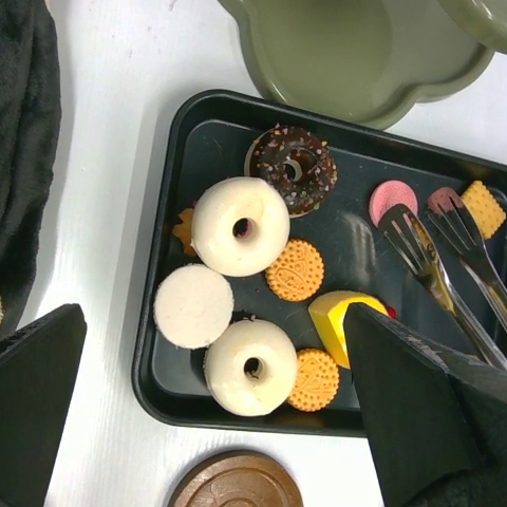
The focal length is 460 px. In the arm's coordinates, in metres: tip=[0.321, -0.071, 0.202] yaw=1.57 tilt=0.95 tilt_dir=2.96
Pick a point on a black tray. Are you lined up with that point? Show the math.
Black tray: pixel (223, 118)
Spot straight below the gripper: (155, 293)
Offset right in the image ≈ 0.054 m
Offset up in the image ≈ 0.131 m
Image right, in the arm's axes = (cos(yaw), sin(yaw)) = (cos(1.57), sin(1.57)) = (0.001, 1.000)
Image up, in the arm's axes = (-sin(yaw), cos(yaw)) = (-1.000, 0.001)
Move = offset right · image right + offset up · image up = 0.054 · (0.001, 1.000) + 0.131 · (-1.000, 0.001) = (-0.131, 0.054) m
New position = tip + move = (0.321, -0.071) + (-0.131, 0.054) = (0.190, -0.017) m
Distance to move = √((-0.131)² + 0.054²) = 0.142 m
Lined up (within 0.02 m)? 0.142 ≥ 0.02, so no
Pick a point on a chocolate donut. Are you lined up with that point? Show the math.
Chocolate donut: pixel (288, 157)
Spot straight below the gripper: (155, 293)
Offset right in the image ≈ 0.099 m
Offset up in the image ≈ 0.099 m
Image right, in the arm's axes = (cos(yaw), sin(yaw)) = (cos(1.57), sin(1.57)) = (0.001, 1.000)
Image up, in the arm's axes = (-sin(yaw), cos(yaw)) = (-1.000, 0.001)
Move = offset right · image right + offset up · image up = 0.099 · (0.001, 1.000) + 0.099 · (-1.000, 0.001) = (-0.099, 0.099) m
New position = tip + move = (0.321, -0.071) + (-0.099, 0.099) = (0.222, 0.028) m
Distance to move = √((-0.099)² + 0.099²) = 0.140 m
Lined up (within 0.02 m)? 0.140 ≥ 0.02, so no
